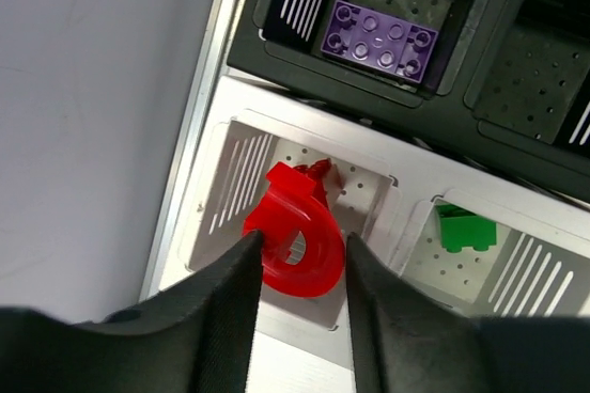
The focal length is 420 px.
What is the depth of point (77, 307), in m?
0.302
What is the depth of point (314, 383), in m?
0.344
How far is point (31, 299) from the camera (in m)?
0.251
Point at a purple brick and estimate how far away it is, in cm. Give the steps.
Position in the image: (365, 36)
Edges: (370, 67), (387, 15)
Span in pixels = sqrt((387 - 370)^2 + (67 - 15)^2) = 55 px
Real span ≈ 3.1 cm
Depth = focal length * real span / span in pixels = 420 * 3.1 / 55 = 23.7 cm
